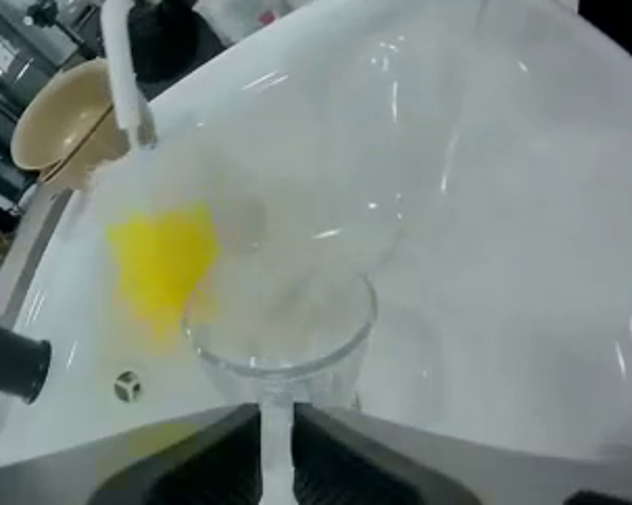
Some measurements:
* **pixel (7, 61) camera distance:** 177.3cm.
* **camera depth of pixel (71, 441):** 12.6cm.
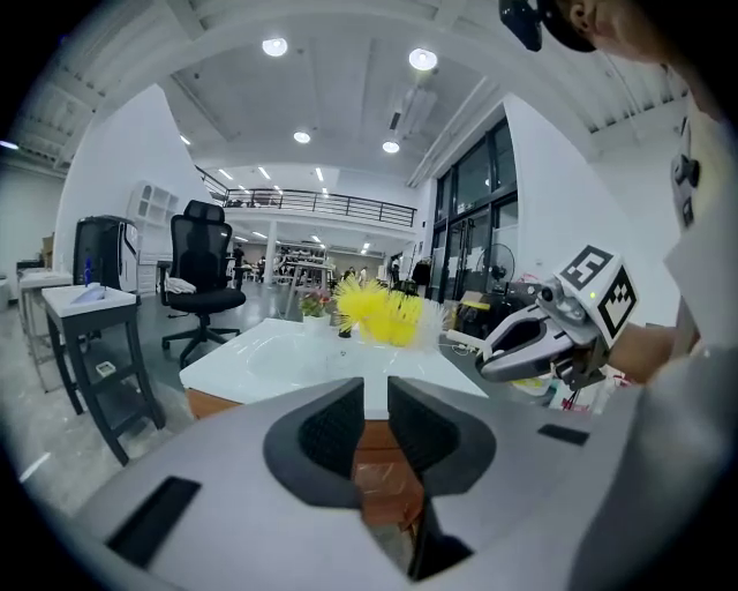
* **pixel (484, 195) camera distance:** 306.6cm.
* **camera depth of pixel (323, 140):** 400.3cm.
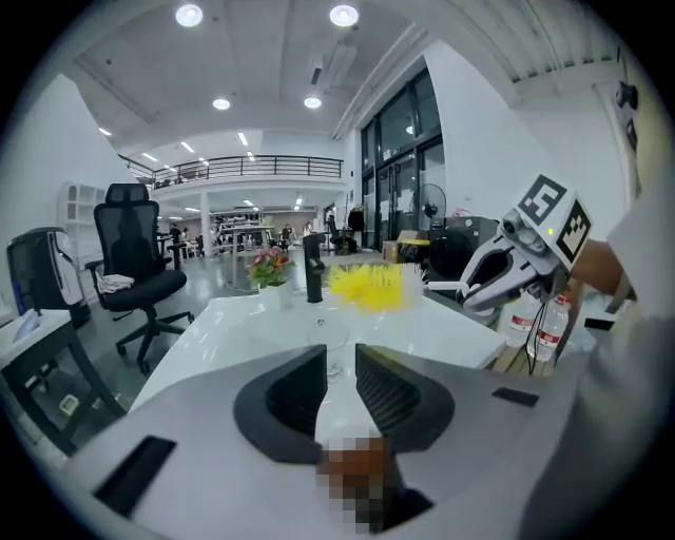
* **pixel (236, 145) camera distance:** 387.2cm.
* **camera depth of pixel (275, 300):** 35.6cm.
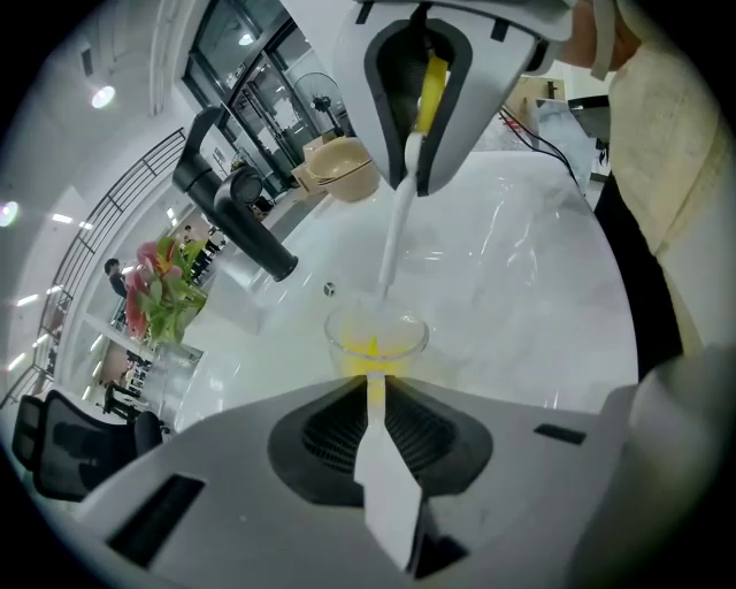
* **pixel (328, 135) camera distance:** 188.7cm.
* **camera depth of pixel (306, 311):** 18.4cm.
